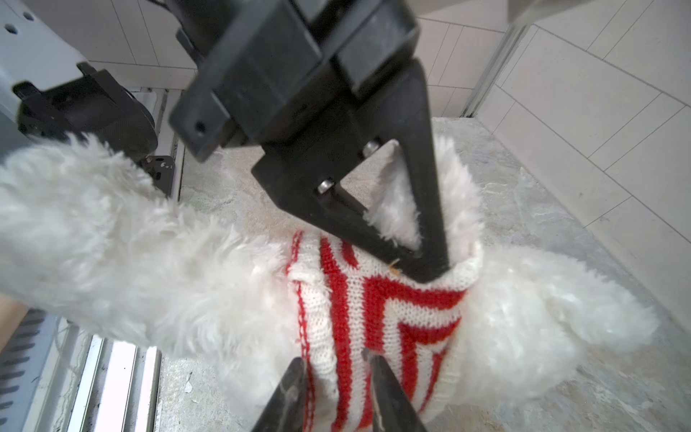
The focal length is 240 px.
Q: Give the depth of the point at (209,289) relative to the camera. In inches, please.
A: 4 inches
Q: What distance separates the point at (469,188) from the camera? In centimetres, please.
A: 10 centimetres
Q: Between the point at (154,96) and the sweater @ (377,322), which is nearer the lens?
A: The sweater @ (377,322)
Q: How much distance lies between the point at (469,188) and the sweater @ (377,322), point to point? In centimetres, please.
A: 7 centimetres
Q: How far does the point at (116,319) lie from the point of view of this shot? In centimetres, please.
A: 10 centimetres
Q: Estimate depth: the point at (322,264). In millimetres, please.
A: 111 millimetres
